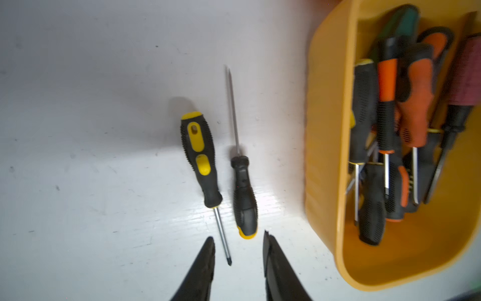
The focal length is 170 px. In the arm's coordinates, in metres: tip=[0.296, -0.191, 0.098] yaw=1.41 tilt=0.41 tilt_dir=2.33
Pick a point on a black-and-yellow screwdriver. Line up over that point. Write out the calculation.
Black-and-yellow screwdriver: at (199, 150)
Where the gripper would land: (221, 194)
Error right in the picture ≈ -0.019 m
Error up in the picture ≈ 0.042 m
Picture right, in the arm's axes = (cos(yaw), sin(yaw)) = (cos(1.41), sin(1.41)) = (0.160, 0.987)
Picture up, in the arm's axes = (-sin(yaw), cos(yaw)) = (-0.987, 0.160)
Move = error right × picture right + error up × picture up = -0.019 × (0.160, 0.987) + 0.042 × (-0.987, 0.160) = (-0.044, -0.012) m
New position = tip + move = (0.296, -0.191) + (-0.044, -0.012) = (0.252, -0.203) m
Distance to move = √((-0.044)² + (-0.012)²) = 0.046 m
Already lined up (within 0.02 m)? 0.046 ≥ 0.02, so no
